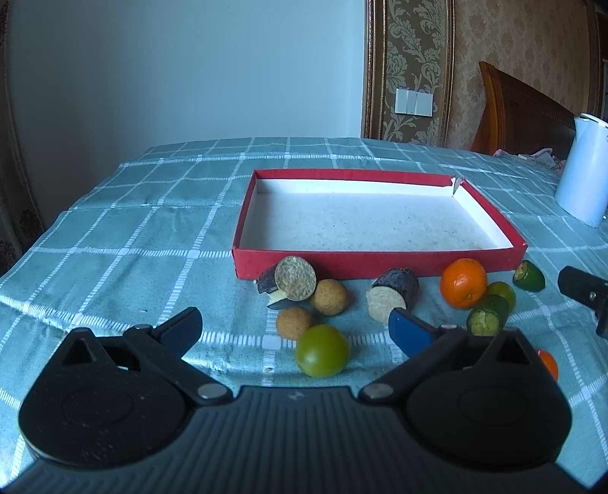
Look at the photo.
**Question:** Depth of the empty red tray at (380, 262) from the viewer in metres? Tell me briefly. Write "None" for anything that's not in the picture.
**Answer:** It's roughly 0.233 m from the lens.

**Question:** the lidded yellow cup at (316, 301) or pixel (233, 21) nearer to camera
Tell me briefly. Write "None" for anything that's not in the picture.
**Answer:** None

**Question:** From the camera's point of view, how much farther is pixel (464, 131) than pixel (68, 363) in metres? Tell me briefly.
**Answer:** Pixel (464, 131) sits 0.977 m further back.

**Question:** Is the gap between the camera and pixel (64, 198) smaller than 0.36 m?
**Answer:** no

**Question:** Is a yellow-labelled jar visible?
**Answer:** no

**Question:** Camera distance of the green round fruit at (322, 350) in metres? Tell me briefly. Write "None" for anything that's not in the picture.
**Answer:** Maybe 0.157 m.

